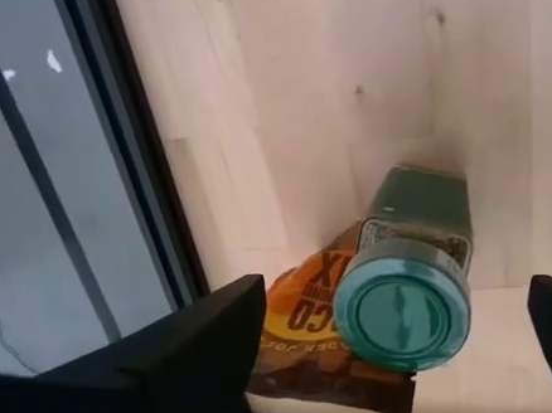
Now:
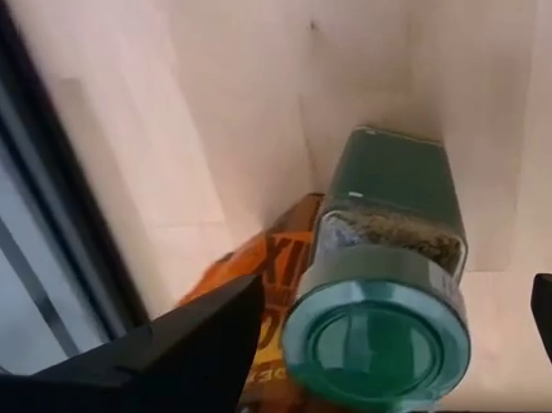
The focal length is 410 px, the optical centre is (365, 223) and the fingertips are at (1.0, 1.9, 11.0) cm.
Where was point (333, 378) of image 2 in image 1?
[370, 336]
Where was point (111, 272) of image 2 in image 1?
[196, 285]
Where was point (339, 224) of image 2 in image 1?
[375, 229]
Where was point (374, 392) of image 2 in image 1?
[402, 349]
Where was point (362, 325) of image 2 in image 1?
[391, 292]
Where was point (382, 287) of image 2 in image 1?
[404, 263]
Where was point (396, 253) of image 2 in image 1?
[414, 243]
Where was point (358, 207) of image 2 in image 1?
[389, 217]
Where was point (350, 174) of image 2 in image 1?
[385, 196]
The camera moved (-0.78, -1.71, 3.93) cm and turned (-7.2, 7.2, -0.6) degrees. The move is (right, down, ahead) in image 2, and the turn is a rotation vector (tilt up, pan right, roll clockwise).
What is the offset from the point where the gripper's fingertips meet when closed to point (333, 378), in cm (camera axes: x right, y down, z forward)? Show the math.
Same point in image 1: (370, 336)
Lens distortion: small
Corrected for the turn = (370, 336) rotated by (7.2, -7.2, 0.6) degrees = (318, 282)
Parallax in y = 282 − 378 = -96 px
Pixels from centre = 282 − 223 = 59 px
Depth = (focal length × move down − pixels from centre × move ahead) / parallax = (410 × (-1.71) − 59 × 3.93) / (-96) = (-701.1 − 231.87) / (-96) = -932.97 / (-96) = 9.7 cm
Right of the camera = (x − centre x) × depth / focal length = (333 − 365) × 9.7 / 410 = -0.8 cm
Down from the camera = (y − centre y) × depth / focal length = (378 − 223) × 9.7 / 410 = 3.7 cm
Offset = (right, down, depth) − fingertips = (-0.8, 3.7, 9.7) − (1.0, 1.9, 11.0) = (-1.8, 1.8, -1.3) cm
Between the fingers? maybe
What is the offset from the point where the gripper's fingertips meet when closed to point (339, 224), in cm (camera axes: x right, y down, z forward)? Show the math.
Same point in image 1: (375, 229)
Lens distortion: small
Corrected for the turn = (375, 229) rotated by (7.2, -7.2, 0.6) degrees = (323, 177)
Parallax in y = 177 − 224 = -47 px
Pixels from centre = 177 − 223 = -46 px
Depth = (focal length × move down − pixels from centre × move ahead) / parallax = (410 × (-1.71) − (-46) × 3.93) / (-47) = (-701.1 − (-180.78)) / (-47) = -520.32 / (-47) = 11.1 cm
Right of the camera = (x − centre x) × depth / focal length = (339 − 365) × 11.1 / 410 = -0.7 cm
Down from the camera = (y − centre y) × depth / focal length = (224 − 223) × 11.1 / 410 = 0.0 cm
Offset = (right, down, depth) − fingertips = (-0.7, 0.0, 11.1) − (1.0, 1.9, 11.0) = (-1.7, -1.9, 0.1) cm
Between the fingers? maybe
